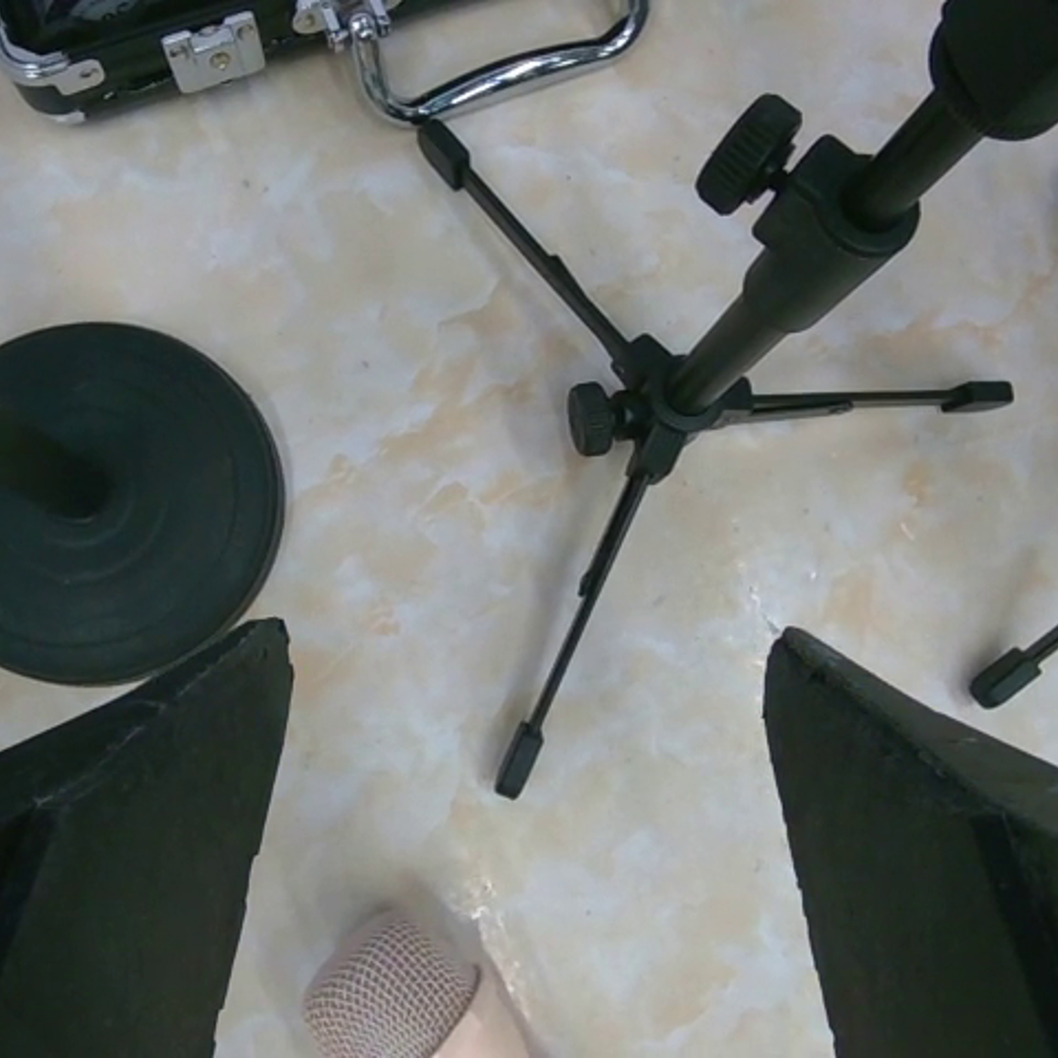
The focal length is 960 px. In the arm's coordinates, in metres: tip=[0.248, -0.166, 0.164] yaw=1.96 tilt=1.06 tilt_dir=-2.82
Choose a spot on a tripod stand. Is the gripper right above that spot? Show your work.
Tripod stand: at (1030, 56)
Going straight down, the gripper lands at: (464, 683)
Offset right in the picture ~ 0.055 m
Offset up in the picture ~ 0.067 m
Picture right, in the arm's axes = (cos(yaw), sin(yaw)) = (cos(1.96), sin(1.96)) = (-0.379, 0.925)
Picture up, in the arm's axes = (-sin(yaw), cos(yaw)) = (-0.925, -0.379)
Move = offset right * picture right + offset up * picture up = 0.055 * (-0.379, 0.925) + 0.067 * (-0.925, -0.379) = (-0.083, 0.025) m
Target = tip + move = (0.248, -0.166) + (-0.083, 0.025) = (0.165, -0.141) m
Distance to move = sqrt((-0.083)**2 + 0.025**2) = 0.087 m
Lined up (within 0.02 m)? 0.087 >= 0.02, so no
